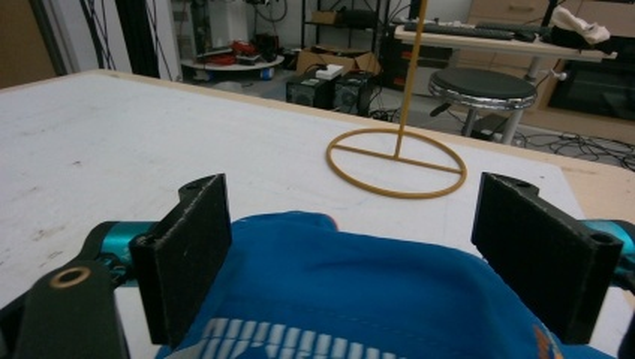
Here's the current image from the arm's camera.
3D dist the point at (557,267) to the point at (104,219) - 30.5 centimetres
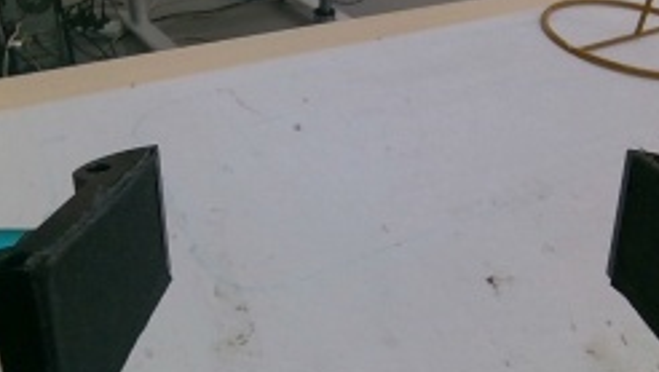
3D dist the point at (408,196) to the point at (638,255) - 22.4 centimetres
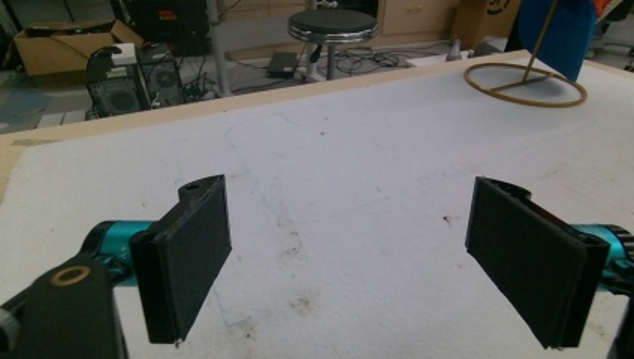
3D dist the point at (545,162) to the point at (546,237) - 29.6 centimetres
